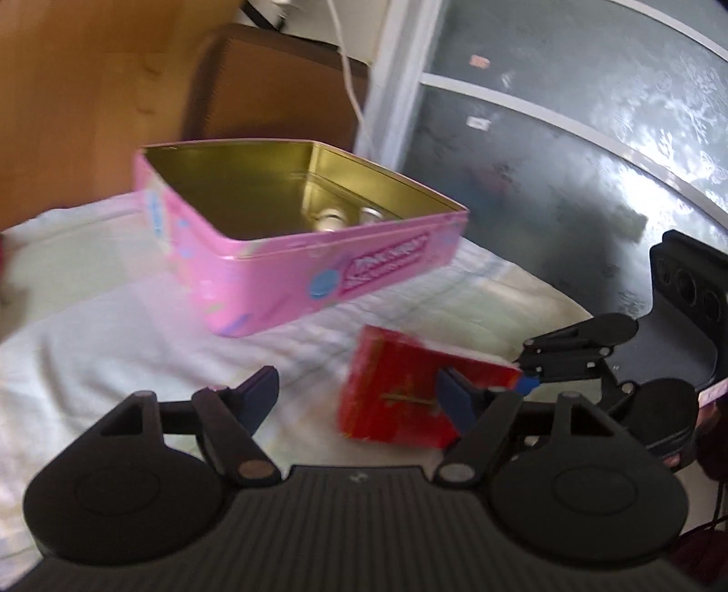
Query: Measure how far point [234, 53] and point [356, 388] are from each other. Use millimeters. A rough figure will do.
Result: 465 millimetres
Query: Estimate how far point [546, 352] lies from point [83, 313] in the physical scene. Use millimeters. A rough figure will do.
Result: 328 millimetres
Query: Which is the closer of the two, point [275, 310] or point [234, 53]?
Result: point [275, 310]
